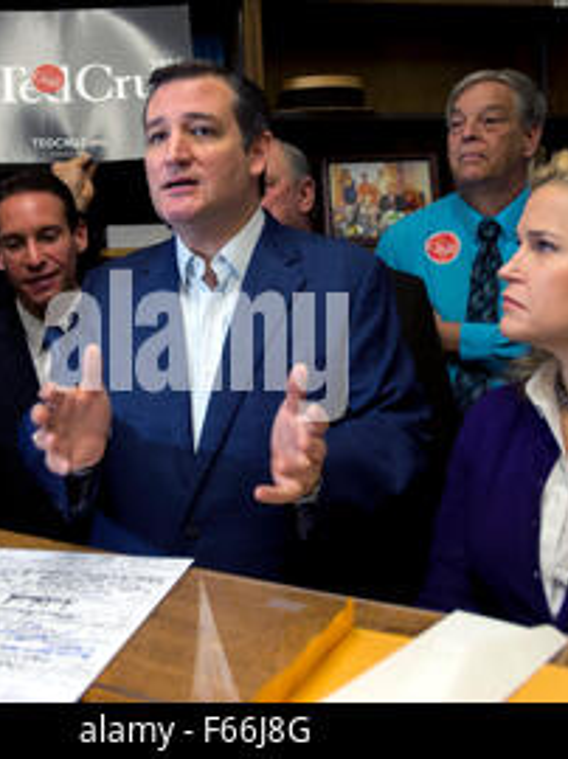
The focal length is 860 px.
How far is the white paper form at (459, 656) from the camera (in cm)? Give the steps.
Edge pixels: (322, 701), (567, 637)
True size ≈ 21.5 cm
Size in the image = √((567 - 322)² + (701 - 637)²) = 253 px
Depth = focal length · true size / size in the image = 860 · 21.5 / 253 = 73.1 cm
